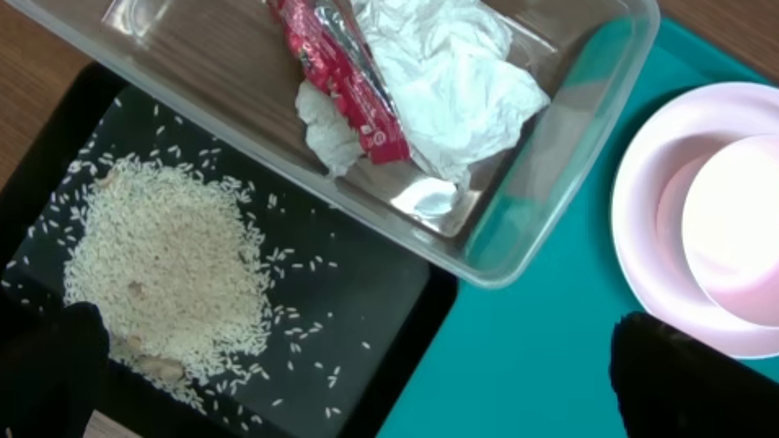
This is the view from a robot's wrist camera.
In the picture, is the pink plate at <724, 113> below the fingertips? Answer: no
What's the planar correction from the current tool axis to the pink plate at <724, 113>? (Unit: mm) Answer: 257 mm to the right, then 70 mm down
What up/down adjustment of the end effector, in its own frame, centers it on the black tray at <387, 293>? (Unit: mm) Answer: 178 mm down
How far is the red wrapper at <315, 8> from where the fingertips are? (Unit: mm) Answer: approx. 257 mm
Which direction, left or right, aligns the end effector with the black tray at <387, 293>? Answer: right
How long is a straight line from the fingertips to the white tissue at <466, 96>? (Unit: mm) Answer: approx. 270 mm
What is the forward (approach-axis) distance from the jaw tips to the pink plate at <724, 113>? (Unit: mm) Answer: approx. 275 mm
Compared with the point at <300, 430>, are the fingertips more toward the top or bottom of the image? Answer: top
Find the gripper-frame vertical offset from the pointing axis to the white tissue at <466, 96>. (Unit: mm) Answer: 52 mm down
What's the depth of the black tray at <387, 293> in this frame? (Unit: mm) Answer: approx. 362 mm
